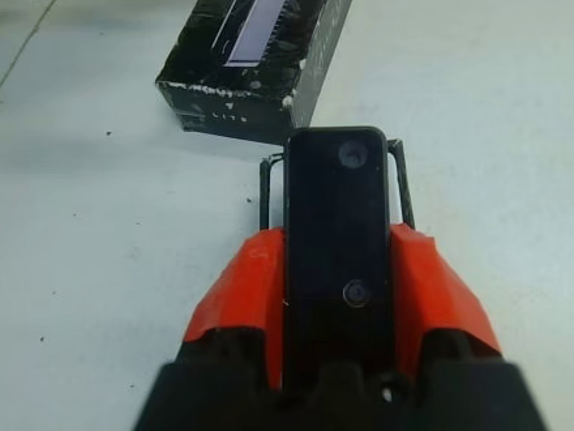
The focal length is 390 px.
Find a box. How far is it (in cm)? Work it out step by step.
Position in the image: (245, 69)
Opposite edges: (196, 5), (333, 52)
Span in the image = √((333 - 196)² + (52 - 5)²) = 145 px
Actual span ≈ 5.7 cm
Depth = focal length × actual span / span in the image = 390 × 5.7 / 145 = 15.3 cm
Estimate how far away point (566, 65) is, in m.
0.163
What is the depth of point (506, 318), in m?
0.128
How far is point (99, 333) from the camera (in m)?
0.138
